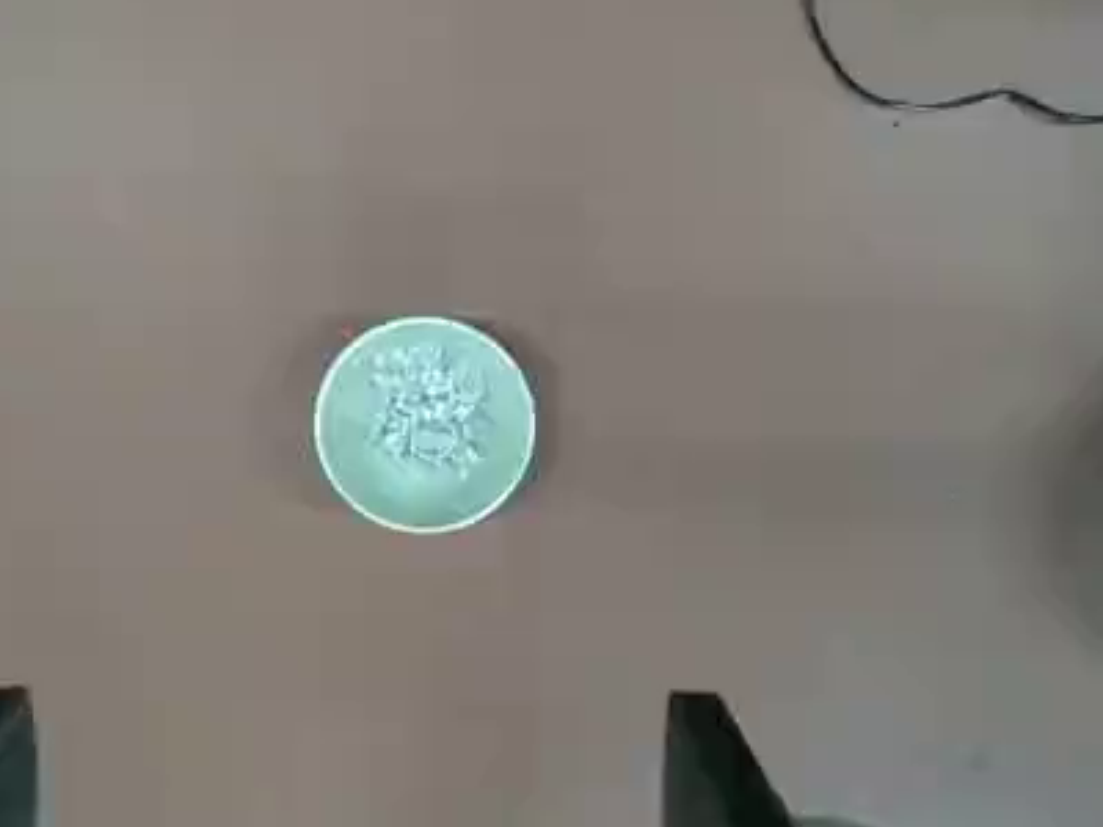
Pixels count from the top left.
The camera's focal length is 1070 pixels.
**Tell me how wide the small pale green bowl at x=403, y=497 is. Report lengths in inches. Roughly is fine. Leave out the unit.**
5

